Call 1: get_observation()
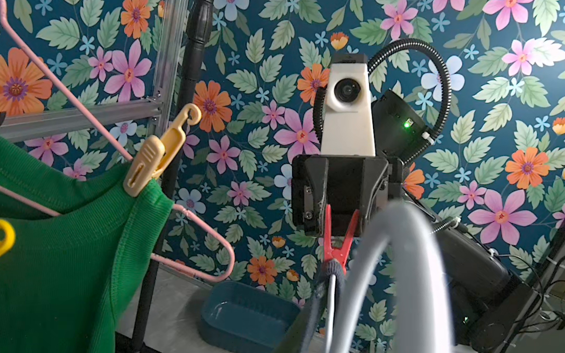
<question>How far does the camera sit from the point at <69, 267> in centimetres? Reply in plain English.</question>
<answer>Seen from the camera, the point at <69, 267> lies at a depth of 29.5 centimeters.</answer>
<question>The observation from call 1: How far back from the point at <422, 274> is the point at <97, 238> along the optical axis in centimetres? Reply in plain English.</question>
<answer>The difference in camera distance, the point at <97, 238> minus the point at <422, 274>, is 23.8 centimeters.</answer>
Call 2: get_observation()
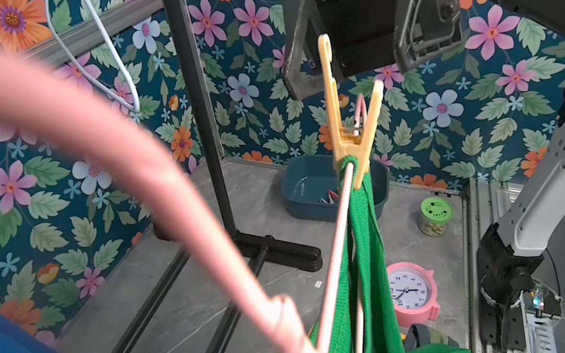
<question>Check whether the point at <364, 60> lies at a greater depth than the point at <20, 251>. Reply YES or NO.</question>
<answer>NO</answer>
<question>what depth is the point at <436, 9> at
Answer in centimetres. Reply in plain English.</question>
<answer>From the lens, the point at <436, 9> is about 22.5 centimeters away.</answer>
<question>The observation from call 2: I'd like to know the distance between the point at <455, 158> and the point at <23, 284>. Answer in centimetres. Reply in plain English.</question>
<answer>Going straight from the point at <455, 158> to the point at <23, 284> covers 92.9 centimeters.</answer>
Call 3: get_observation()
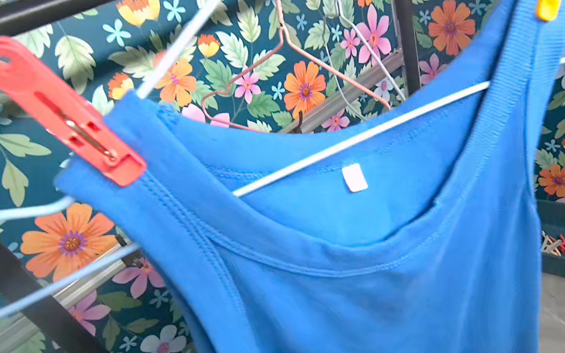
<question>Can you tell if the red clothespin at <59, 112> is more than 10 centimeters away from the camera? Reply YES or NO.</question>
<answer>YES</answer>
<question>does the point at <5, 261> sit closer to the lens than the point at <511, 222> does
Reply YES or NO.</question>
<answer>NO</answer>
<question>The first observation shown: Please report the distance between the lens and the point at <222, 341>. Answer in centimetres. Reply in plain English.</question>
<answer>The camera sees the point at <222, 341> at a depth of 82.7 centimeters.</answer>
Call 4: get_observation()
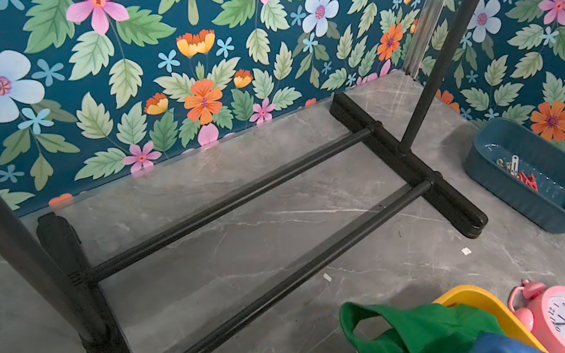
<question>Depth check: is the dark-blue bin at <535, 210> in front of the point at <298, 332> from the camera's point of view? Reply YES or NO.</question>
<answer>NO</answer>
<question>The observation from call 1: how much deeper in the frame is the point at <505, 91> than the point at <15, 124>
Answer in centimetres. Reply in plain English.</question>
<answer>From the viewpoint, the point at <505, 91> is farther than the point at <15, 124> by approximately 11.7 centimeters.</answer>
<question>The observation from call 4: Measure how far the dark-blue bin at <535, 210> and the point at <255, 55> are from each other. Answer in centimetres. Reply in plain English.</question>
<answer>The straight-line distance between the dark-blue bin at <535, 210> and the point at <255, 55> is 58.4 centimeters.</answer>
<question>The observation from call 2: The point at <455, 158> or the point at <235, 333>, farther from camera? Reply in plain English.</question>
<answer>Comparing the point at <455, 158> with the point at <235, 333>, the object at greater depth is the point at <455, 158>.</answer>
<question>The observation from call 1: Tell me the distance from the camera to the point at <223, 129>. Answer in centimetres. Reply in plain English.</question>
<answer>The camera is separated from the point at <223, 129> by 94.6 centimeters.</answer>
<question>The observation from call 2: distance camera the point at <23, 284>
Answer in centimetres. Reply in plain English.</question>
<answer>The distance between the camera and the point at <23, 284> comes out to 64.6 centimeters.</answer>
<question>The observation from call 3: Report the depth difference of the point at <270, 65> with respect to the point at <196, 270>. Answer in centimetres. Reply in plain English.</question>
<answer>Behind the point at <196, 270>, at a greater camera distance, sits the point at <270, 65>, by 53.8 centimeters.</answer>
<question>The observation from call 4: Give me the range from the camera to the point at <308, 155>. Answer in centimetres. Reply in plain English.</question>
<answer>The point at <308, 155> is at a depth of 68.5 centimeters.</answer>
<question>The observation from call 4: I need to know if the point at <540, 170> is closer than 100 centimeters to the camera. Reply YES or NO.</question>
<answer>YES</answer>
